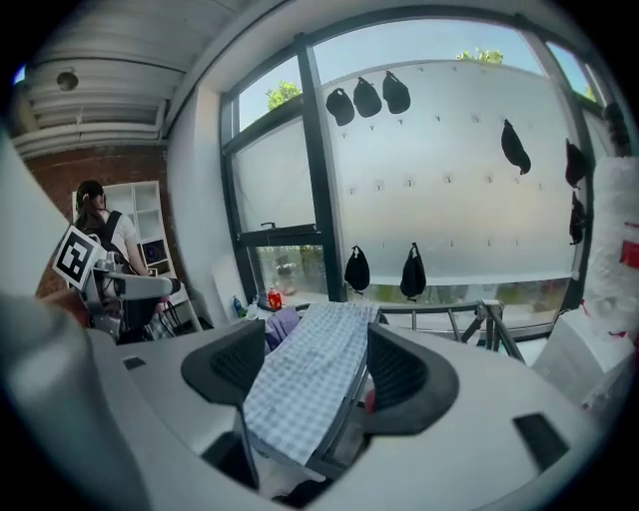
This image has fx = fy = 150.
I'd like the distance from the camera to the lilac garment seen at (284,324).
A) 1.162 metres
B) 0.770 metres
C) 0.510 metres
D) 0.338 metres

C) 0.510 metres

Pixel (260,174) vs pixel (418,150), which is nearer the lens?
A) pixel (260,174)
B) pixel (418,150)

B) pixel (418,150)

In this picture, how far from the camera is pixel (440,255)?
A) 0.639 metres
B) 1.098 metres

A) 0.639 metres

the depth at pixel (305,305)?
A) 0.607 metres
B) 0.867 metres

A) 0.607 metres

